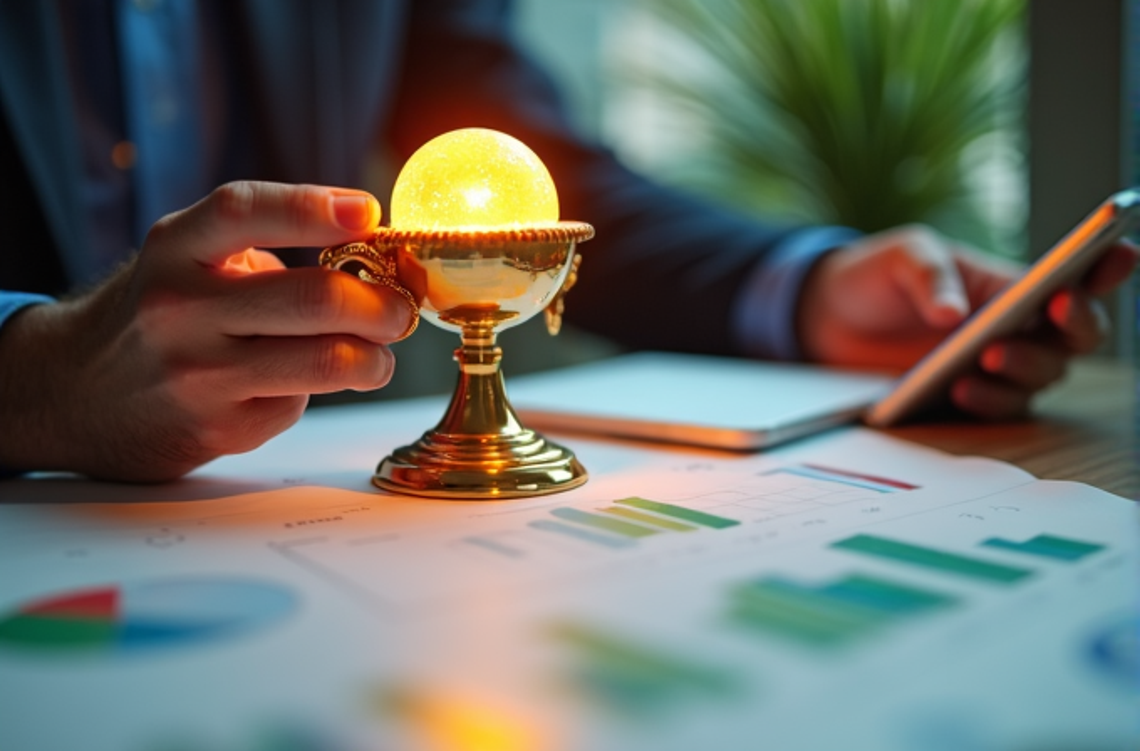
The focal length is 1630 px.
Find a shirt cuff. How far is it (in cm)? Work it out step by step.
Location: (780, 292)
Edge pixels: (745, 352), (820, 227)
Size in pixels = sqrt((820 - 745)^2 + (352 - 227)^2) = 146 px
Physical size: about 9.1 cm
Depth = focal length * physical size / size in pixels = 1630 * 9.1 / 146 = 101.6 cm
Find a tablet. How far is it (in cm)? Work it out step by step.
Location: (696, 399)
Edge pixels: (508, 396), (877, 399)
Size in pixels = sqrt((877 - 508)^2 + (399 - 396)^2) = 369 px
Physical size: about 19.1 cm
Depth = focal length * physical size / size in pixels = 1630 * 19.1 / 369 = 84.4 cm
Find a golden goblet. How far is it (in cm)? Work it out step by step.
Location: (475, 309)
Edge pixels: (465, 131), (485, 497)
Size in pixels = sqrt((485 - 465)^2 + (497 - 131)^2) = 367 px
Physical size: about 14.9 cm
Depth = focal length * physical size / size in pixels = 1630 * 14.9 / 367 = 66.2 cm
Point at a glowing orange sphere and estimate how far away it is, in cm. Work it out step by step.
Location: (473, 185)
Edge pixels: (394, 188), (554, 183)
Size in pixels = sqrt((554 - 394)^2 + (188 - 183)^2) = 160 px
Physical size: about 6.4 cm
Depth = focal length * physical size / size in pixels = 1630 * 6.4 / 160 = 65.2 cm
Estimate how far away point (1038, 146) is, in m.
1.074
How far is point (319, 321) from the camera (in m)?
0.629
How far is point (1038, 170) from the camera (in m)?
1.077
